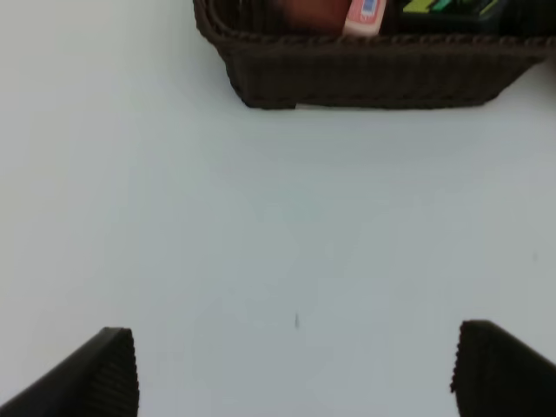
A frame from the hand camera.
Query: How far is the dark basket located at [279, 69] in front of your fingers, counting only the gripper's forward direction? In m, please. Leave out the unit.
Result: 0.310
